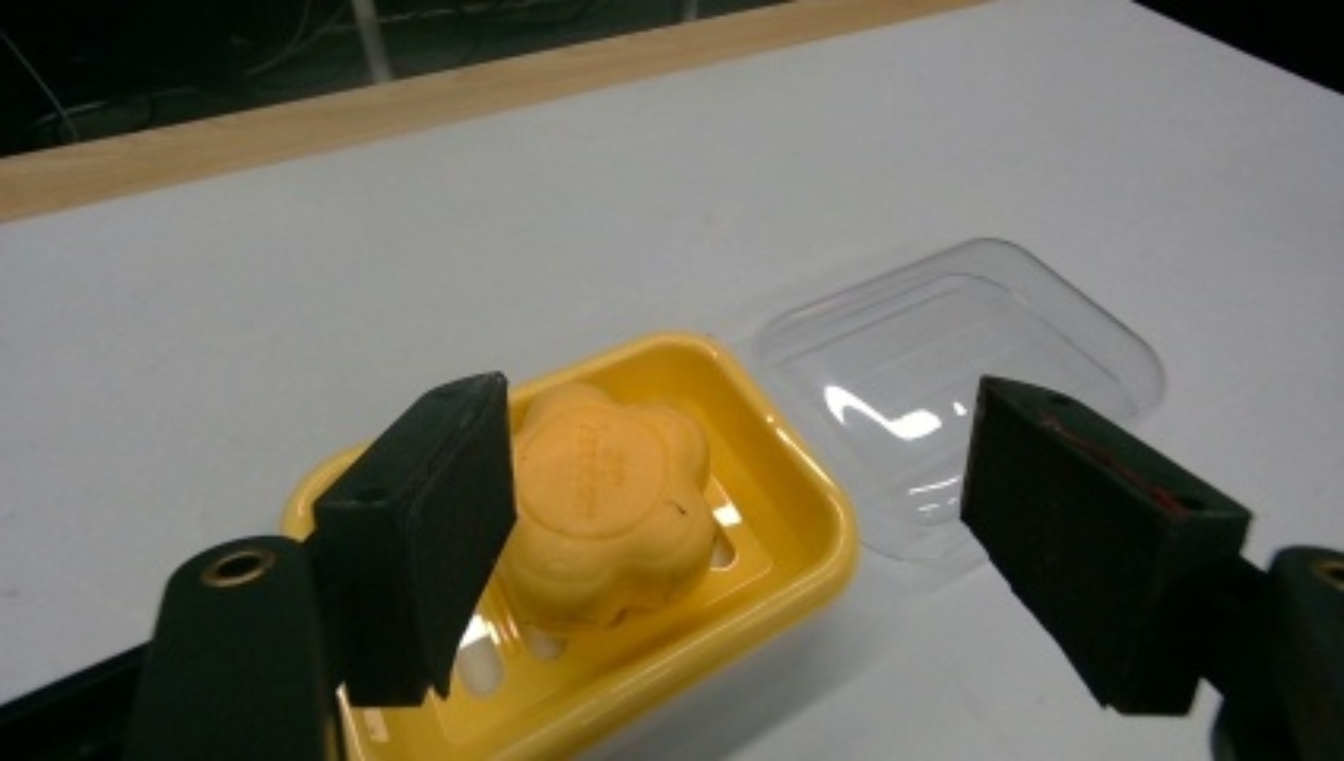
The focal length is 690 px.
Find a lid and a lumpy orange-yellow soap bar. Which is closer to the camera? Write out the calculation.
Lid: pixel (870, 359), depth ~ 25.8 cm
Lumpy orange-yellow soap bar: pixel (610, 550), depth ~ 15.6 cm
Comparison: 15.6 < 25.8
Closer to the camera: lumpy orange-yellow soap bar
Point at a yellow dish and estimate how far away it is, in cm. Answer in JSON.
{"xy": [622, 673], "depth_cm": 14.8}
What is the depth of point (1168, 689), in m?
0.069
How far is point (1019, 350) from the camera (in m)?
0.266
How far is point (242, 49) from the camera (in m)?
1.605
